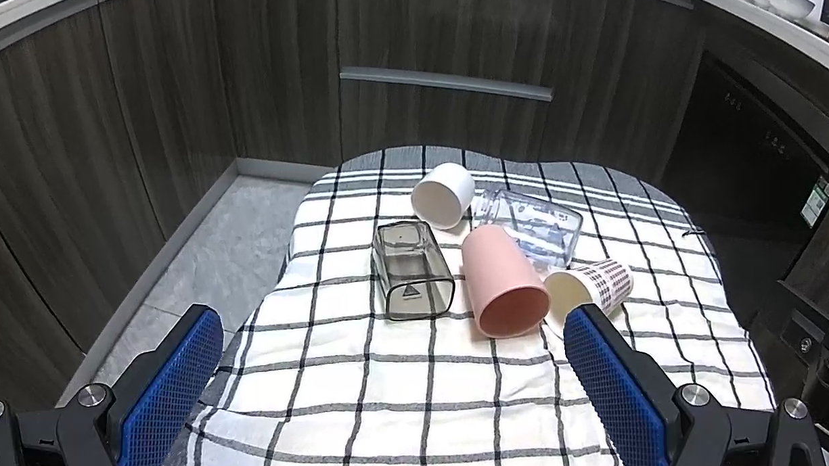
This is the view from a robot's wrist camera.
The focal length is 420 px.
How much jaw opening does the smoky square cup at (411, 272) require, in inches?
Measured across, the smoky square cup at (411, 272) comes to 2.9 in.
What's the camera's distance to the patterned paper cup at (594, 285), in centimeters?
The patterned paper cup at (594, 285) is at a depth of 35.8 cm.
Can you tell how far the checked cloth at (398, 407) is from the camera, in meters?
From the lens, the checked cloth at (398, 407) is about 0.325 m away.
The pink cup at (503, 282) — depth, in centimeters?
The range from the camera to the pink cup at (503, 282) is 36.5 cm.
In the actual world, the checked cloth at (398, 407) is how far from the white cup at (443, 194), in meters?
In the real scene, the checked cloth at (398, 407) and the white cup at (443, 194) are separated by 0.255 m, point to point.
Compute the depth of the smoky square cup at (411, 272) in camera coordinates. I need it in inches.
Seen from the camera, the smoky square cup at (411, 272) lies at a depth of 17.0 in.
